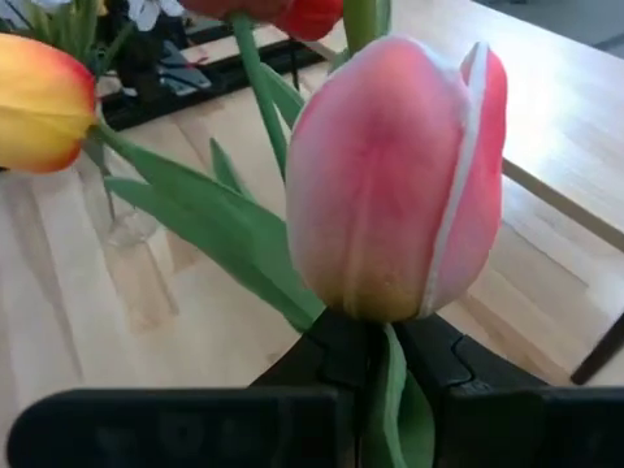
- How far is the spot at (510, 148) from where the picture was taken? Answer in cm. Leave out the unit.
= 28
- Guess how far the pink tulip @ (397, 176) is from the lens. Answer in cm. Leave out the unit.
= 7
- How far back from the lens is the spot at (187, 414)? Answer in cm. Leave out the unit.
= 4
- What's the straight distance from the spot at (320, 432) over to the pink tulip @ (397, 176)? Answer in cm. Leave out the unit.
= 5
- Who's farther from the camera here, the spot at (507, 163) or the spot at (320, 432)?
= spot at (507, 163)
- Let me know the depth of the spot at (442, 115). Answer in cm. Leave out the unit.
= 7
